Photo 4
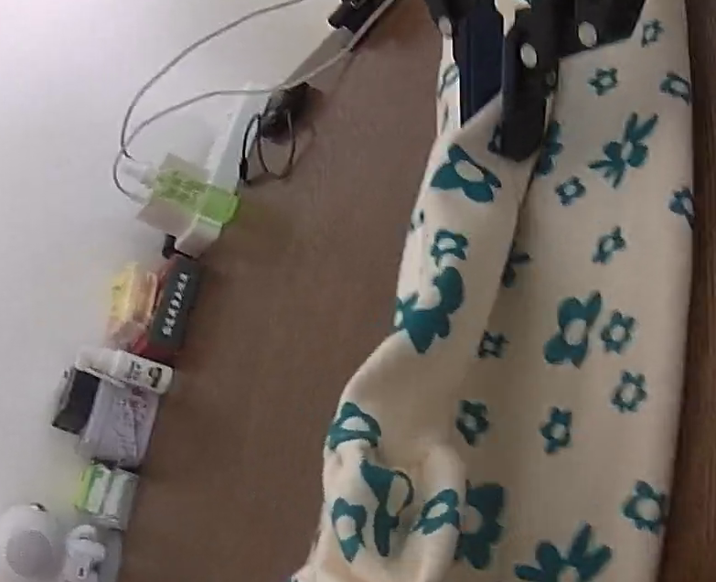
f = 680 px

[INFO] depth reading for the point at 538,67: 21.2 cm.
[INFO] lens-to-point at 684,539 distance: 15.4 cm.
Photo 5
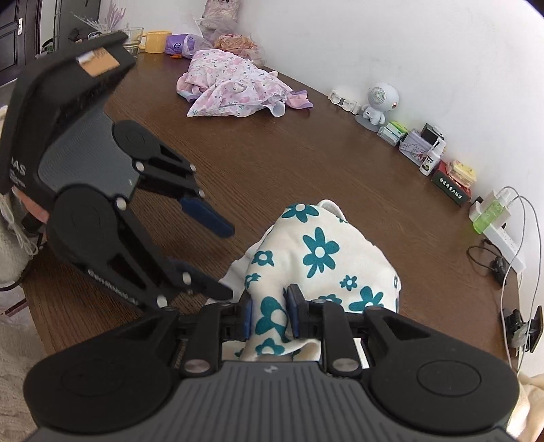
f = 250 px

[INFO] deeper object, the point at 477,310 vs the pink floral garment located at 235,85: The pink floral garment located at 235,85.
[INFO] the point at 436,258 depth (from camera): 32.8 cm.
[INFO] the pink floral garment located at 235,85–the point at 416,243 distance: 40.7 cm.
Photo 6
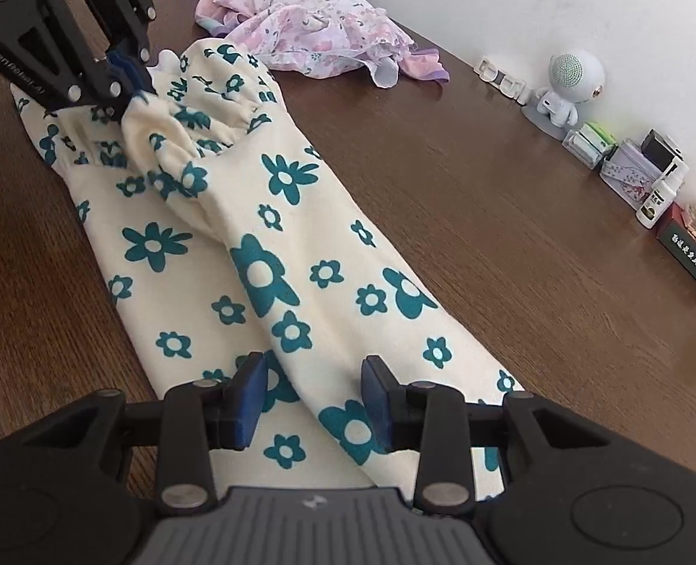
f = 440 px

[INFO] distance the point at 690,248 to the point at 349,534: 57.3 cm.
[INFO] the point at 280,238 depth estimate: 18.0 cm.
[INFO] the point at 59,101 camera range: 14.8 cm.
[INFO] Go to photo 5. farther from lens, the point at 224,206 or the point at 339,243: The point at 224,206.
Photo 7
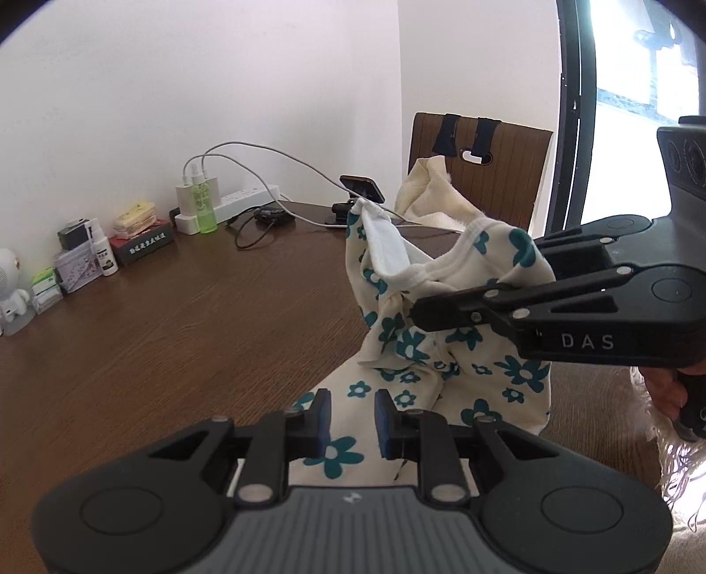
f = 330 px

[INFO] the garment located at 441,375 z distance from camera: 19.1 cm.
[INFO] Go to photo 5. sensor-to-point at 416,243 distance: 33.5 cm.
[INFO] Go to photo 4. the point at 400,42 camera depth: 50.7 cm.
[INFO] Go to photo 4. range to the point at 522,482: 20.4 cm.
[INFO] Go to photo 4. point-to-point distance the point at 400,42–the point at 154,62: 48.5 cm.
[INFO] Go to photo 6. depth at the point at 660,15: 41.4 cm.
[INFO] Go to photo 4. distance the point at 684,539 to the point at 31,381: 67.9 cm.
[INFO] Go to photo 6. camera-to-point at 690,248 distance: 43.0 cm.
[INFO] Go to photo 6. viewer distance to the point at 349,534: 5.0 cm.
